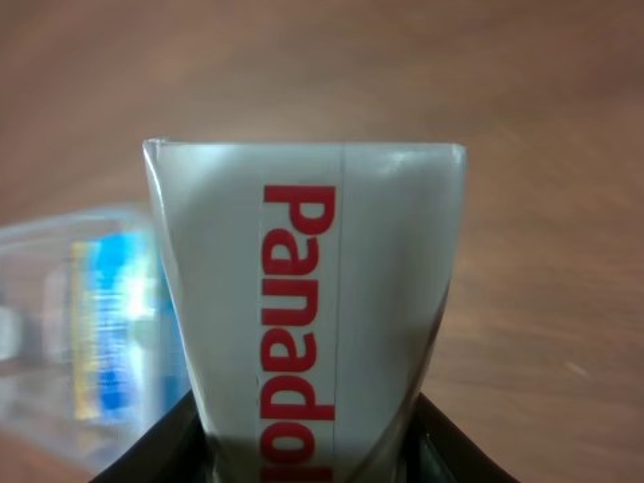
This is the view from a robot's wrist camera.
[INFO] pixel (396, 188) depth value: 7 cm
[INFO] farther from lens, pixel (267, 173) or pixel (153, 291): Pixel (153, 291)
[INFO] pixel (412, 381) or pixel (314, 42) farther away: Pixel (314, 42)
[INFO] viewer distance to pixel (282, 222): 7 cm
